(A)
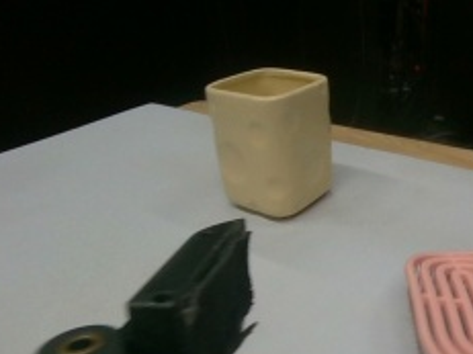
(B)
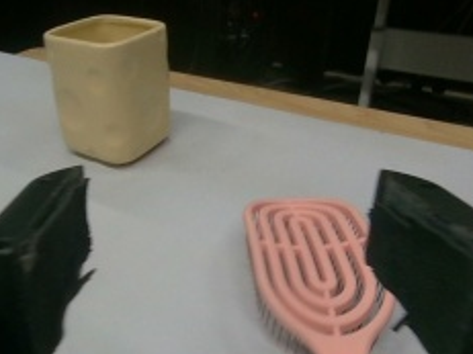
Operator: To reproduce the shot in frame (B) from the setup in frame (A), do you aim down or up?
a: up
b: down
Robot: b
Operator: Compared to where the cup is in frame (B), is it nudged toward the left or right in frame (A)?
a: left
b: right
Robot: b
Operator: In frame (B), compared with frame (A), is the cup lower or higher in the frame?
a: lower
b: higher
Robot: b
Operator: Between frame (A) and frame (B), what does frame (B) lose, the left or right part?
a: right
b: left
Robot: b
